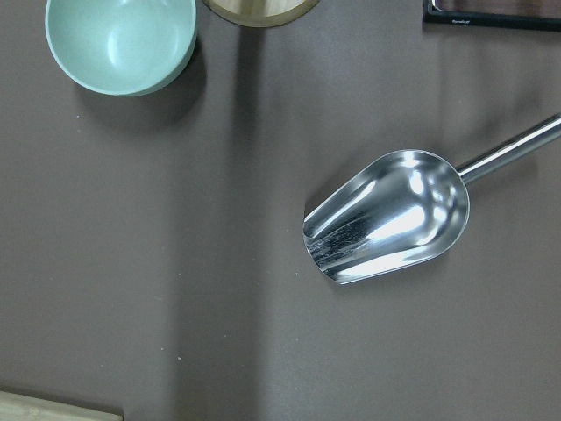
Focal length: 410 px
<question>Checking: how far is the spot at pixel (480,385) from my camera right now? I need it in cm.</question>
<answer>37.9 cm</answer>
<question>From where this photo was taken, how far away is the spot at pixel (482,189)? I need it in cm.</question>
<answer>37.9 cm</answer>
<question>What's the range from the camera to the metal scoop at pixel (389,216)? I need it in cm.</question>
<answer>36.2 cm</answer>
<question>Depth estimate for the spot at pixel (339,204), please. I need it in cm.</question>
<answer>36.9 cm</answer>
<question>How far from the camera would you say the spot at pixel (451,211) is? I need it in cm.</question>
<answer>35.0 cm</answer>
